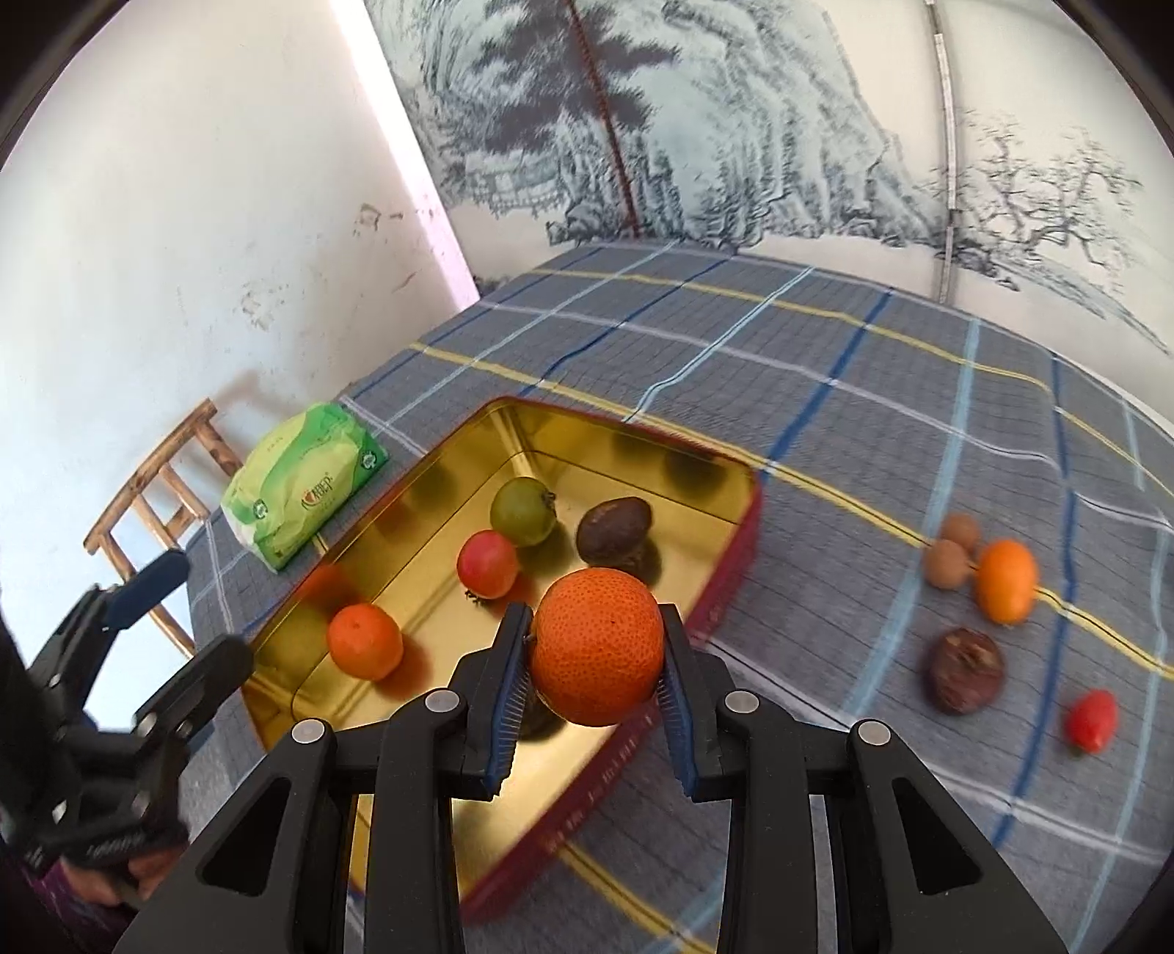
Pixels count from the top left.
Query: Measuring how far the green fruit at pixel <523, 518> is from the green tissue pack, with the tape's end hooked on the green tissue pack, which way does the tape run across the photo: right or left?
Result: right
Query: For a person standing opposite the camera and facing it, which side of the green tissue pack is the green fruit at pixel <523, 518> on from their point of view, left or right?
Result: left
Query: Would the red tomato at pixel <486, 564> fit inside a box that only just holds the green tissue pack?
Result: yes
